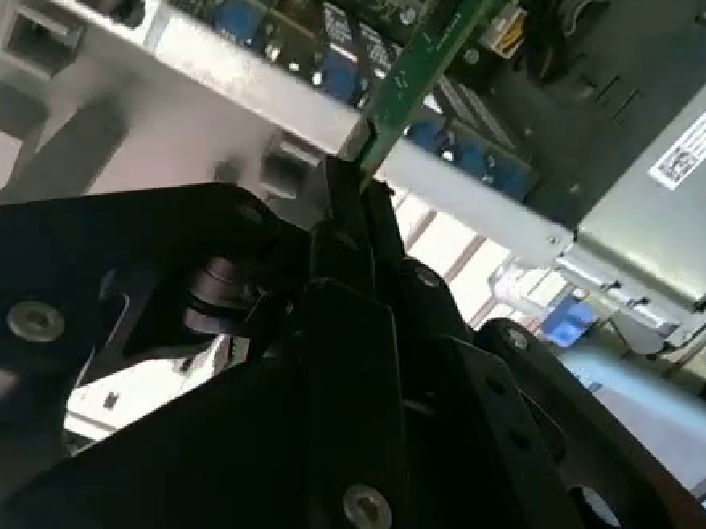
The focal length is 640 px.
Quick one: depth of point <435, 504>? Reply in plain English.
Looking through the camera, point <435, 504> is about 0.082 metres away.
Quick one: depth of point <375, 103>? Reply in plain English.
Looking through the camera, point <375, 103> is about 0.169 metres away.
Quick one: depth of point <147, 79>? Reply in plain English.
Looking through the camera, point <147, 79> is about 0.351 metres away.
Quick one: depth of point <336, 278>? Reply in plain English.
Looking through the camera, point <336, 278> is about 0.110 metres away.
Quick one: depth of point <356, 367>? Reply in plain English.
Looking through the camera, point <356, 367> is about 0.087 metres away.
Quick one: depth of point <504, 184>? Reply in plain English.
Looking through the camera, point <504, 184> is about 0.255 metres away.
